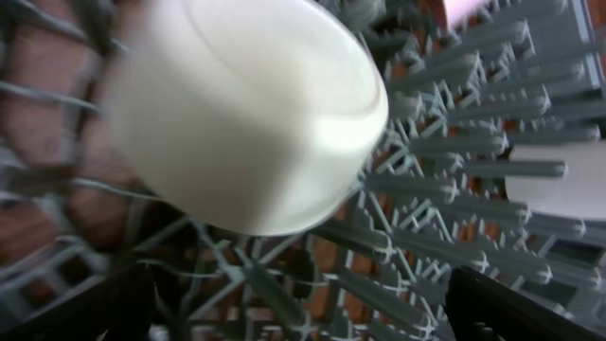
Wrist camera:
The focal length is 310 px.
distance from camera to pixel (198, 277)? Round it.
Roughly 0.18 m.
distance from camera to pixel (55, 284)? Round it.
Roughly 0.15 m.
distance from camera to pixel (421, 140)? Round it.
Roughly 0.24 m.
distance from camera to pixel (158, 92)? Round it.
Roughly 0.09 m.
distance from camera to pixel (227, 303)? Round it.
Roughly 0.19 m.
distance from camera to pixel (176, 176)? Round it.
Roughly 0.10 m.
